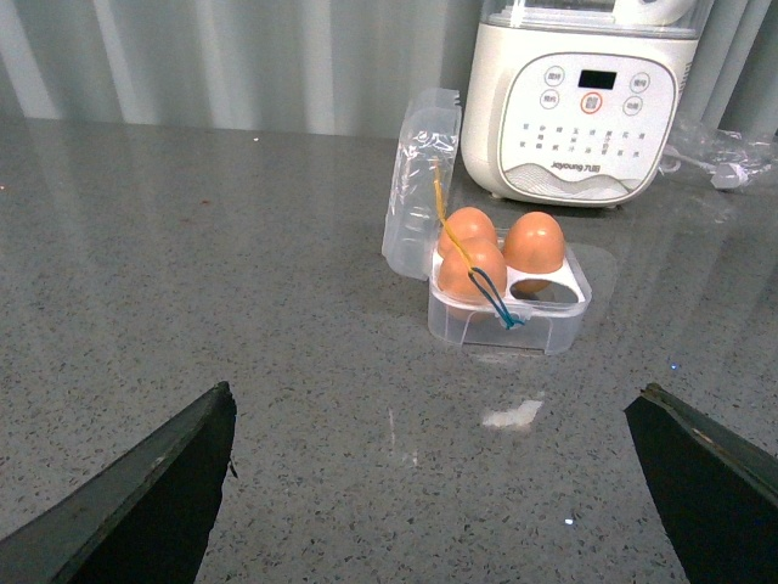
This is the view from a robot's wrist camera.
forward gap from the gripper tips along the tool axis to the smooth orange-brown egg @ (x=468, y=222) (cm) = 22.6
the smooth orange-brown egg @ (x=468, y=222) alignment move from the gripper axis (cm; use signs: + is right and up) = (+4.4, -4.7)
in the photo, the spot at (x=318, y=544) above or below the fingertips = below
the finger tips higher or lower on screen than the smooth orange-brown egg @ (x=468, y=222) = lower
